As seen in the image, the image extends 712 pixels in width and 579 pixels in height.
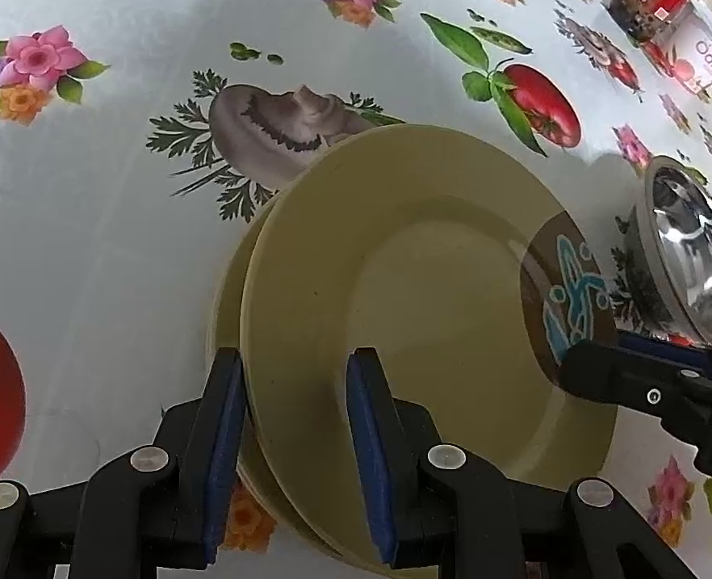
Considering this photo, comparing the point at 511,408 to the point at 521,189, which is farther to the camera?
the point at 521,189

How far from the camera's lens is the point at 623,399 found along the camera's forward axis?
15.0 cm

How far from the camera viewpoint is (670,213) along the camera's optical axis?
0.943ft

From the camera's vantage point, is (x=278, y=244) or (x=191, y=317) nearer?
(x=278, y=244)

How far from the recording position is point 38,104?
6.13 inches

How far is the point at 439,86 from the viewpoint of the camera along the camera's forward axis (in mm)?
253

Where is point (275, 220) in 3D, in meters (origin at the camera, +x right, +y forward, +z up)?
(-0.021, 0.127, 0.018)

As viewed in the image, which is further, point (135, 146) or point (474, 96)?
point (474, 96)

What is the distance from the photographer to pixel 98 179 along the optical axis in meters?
0.159

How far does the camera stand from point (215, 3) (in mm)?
210

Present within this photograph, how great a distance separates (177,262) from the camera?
16.3 centimetres

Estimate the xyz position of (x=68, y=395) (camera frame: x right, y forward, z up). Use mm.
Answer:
(-88, 133, -35)

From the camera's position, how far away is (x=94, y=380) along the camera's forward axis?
0.454 ft

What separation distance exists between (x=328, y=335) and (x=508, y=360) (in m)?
0.065

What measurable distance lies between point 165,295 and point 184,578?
0.094m

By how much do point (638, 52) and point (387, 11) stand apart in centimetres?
37.3

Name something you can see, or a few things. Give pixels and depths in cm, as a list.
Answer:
- beige plate (423, 278): 15.4 cm

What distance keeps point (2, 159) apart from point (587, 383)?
226 millimetres
